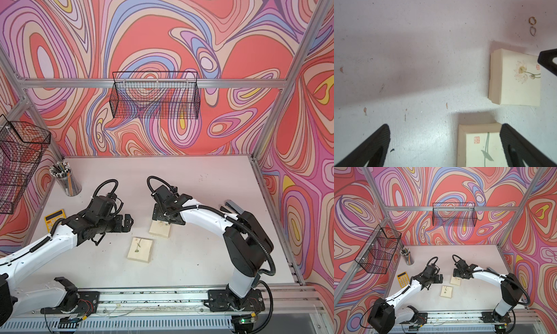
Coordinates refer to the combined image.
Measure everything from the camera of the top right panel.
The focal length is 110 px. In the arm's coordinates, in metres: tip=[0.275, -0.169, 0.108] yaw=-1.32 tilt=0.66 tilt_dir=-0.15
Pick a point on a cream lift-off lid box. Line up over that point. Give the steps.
Cream lift-off lid box: pixel (514, 79)
Spot straight below the gripper: (427, 107)
Error right in the image ≈ 0.140 m
Error up in the image ≈ 0.044 m
Image right, in the arm's axes = (cos(yaw), sin(yaw)) = (cos(-1.32), sin(-1.32)) = (0.248, -0.969)
Image up, in the arm's axes = (-sin(yaw), cos(yaw)) = (0.969, 0.248)
Move = error right × image right + error up × image up = 0.140 × (0.248, -0.969) + 0.044 × (0.969, 0.248) = (0.077, -0.125) m
New position = tip + move = (0.275, -0.169) + (0.077, -0.125) = (0.352, -0.294) m
Length of the move = √(0.077² + (-0.125)²) = 0.147 m
Lined up before moving (within 0.02 m)? 0.147 ≥ 0.02, so no
